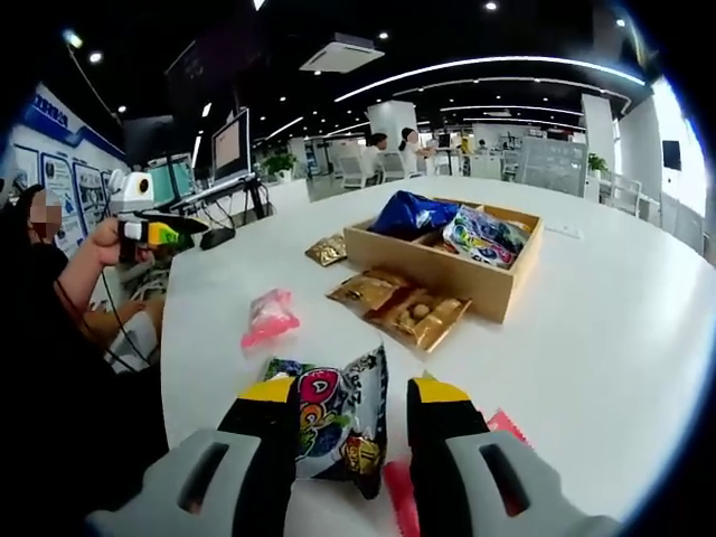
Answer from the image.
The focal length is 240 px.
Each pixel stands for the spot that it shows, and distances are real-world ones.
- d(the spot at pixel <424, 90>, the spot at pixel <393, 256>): 5806 mm.
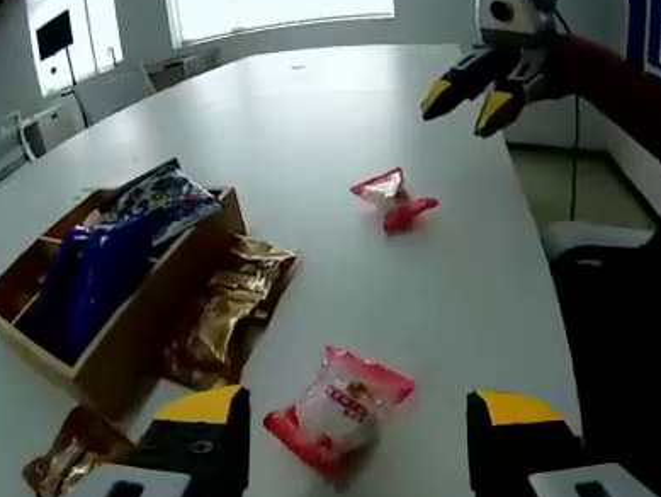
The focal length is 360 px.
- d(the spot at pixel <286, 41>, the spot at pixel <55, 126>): 2183 mm.
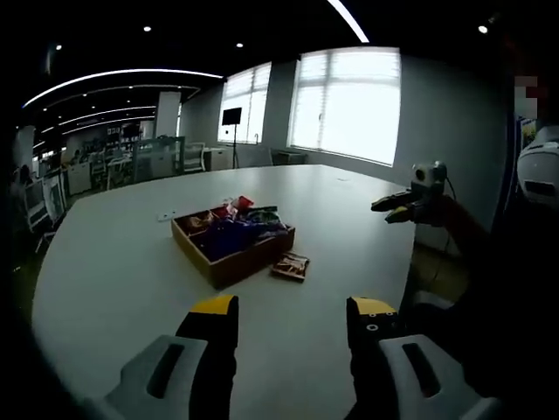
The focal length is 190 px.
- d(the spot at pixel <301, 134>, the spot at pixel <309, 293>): 2835 mm.
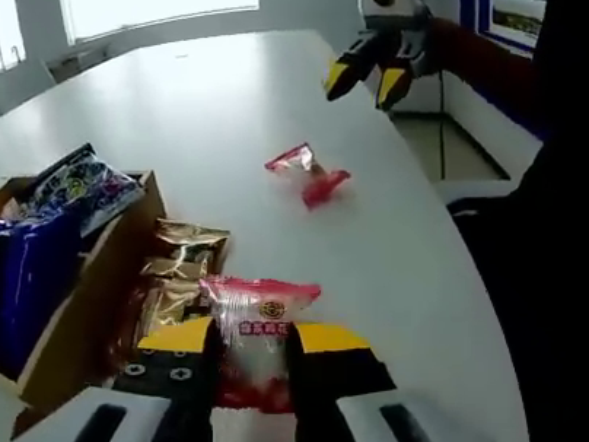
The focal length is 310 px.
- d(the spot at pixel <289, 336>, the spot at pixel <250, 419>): 70 mm.
